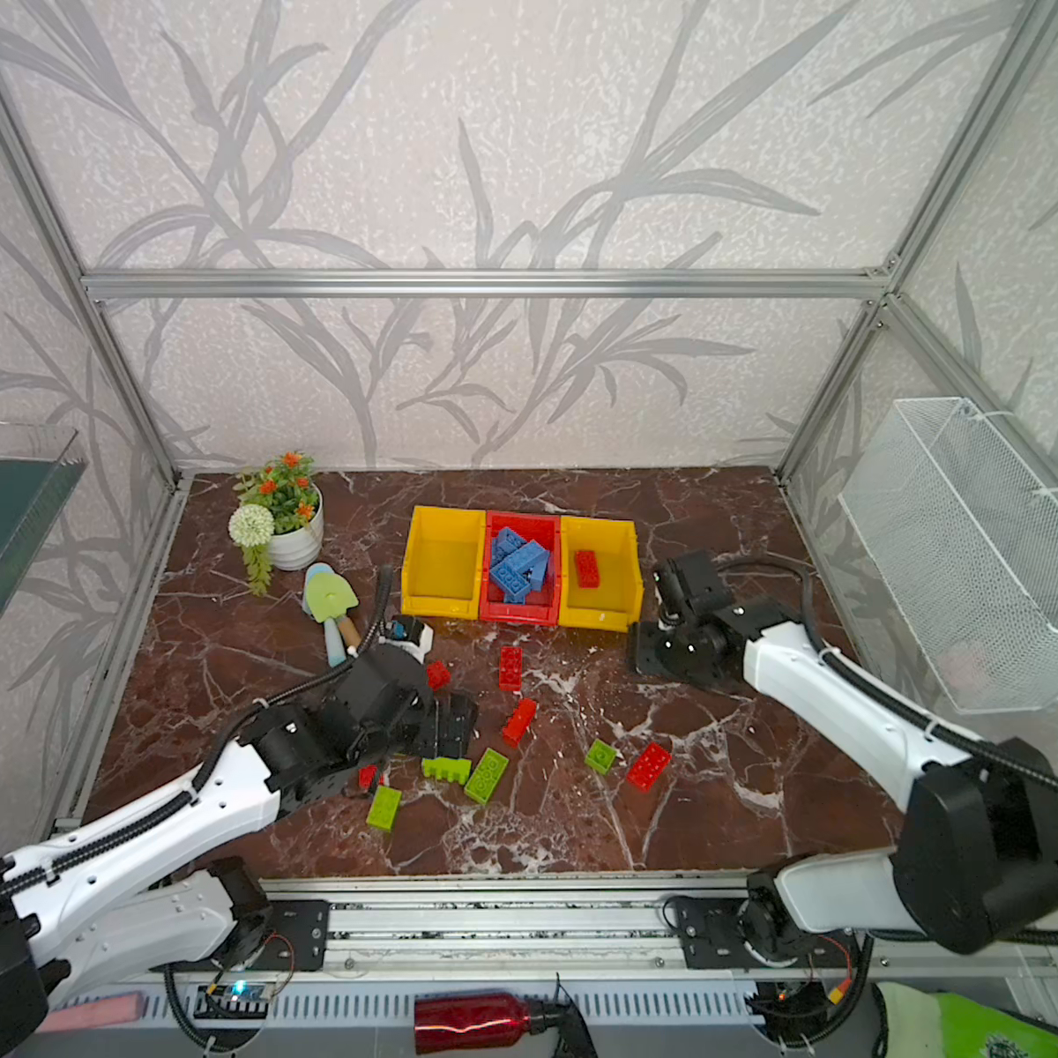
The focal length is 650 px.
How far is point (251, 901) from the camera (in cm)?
65.7
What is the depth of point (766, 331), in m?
1.05
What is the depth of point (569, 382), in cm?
112.6
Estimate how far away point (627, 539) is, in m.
1.05
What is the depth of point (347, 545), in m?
1.12
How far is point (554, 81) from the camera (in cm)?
78.6
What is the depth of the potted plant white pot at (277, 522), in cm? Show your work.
Edges: (231, 539), (323, 506)
Real size ≈ 14.8 cm
Size in the image = √((323 − 231)² + (539 − 506)²) = 98 px
Depth = focal length × real size / size in the image = 650 × 14.8 / 98 = 98.2 cm
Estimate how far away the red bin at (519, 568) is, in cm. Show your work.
Edges: (519, 511), (519, 625)
Real size ≈ 18.8 cm
Size in the image = 625 − 511 = 114 px
Depth = focal length × real size / size in the image = 650 × 18.8 / 114 = 107.2 cm
